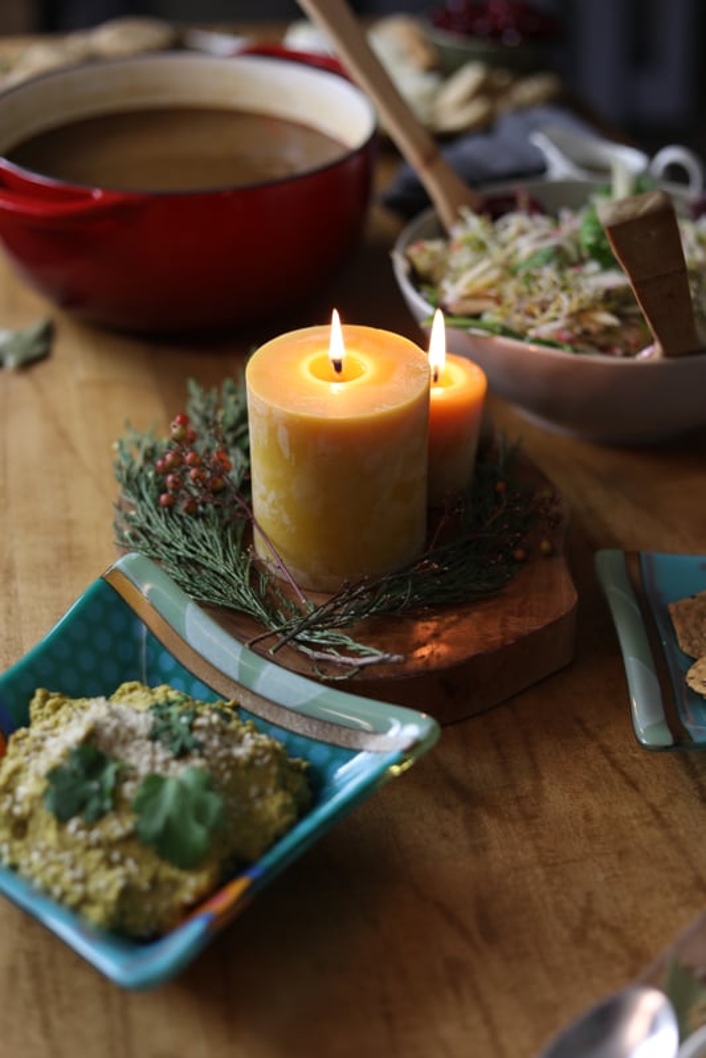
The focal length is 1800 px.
Prompt: The orange beeswax candle near (338,453) — real length? Tell me briefly.
Response: Tip to tip, the orange beeswax candle near (338,453) measures about 0.11 m.

Prompt: The orange beeswax candle near (338,453): how wide? Tell me briefly.
Response: The orange beeswax candle near (338,453) has a width of 0.07 m.

Prompt: How far into the scene is the cilantro leaf garnish near (178,816), counting from the camera? Tell me briefly.
Response: From the lens, the cilantro leaf garnish near (178,816) is about 0.61 m away.

Prompt: How wide is the cilantro leaf garnish near (178,816), so I know how far to open the claw? Tell me briefly.
Response: The physical width of the cilantro leaf garnish near (178,816) comes out to 0.03 m.

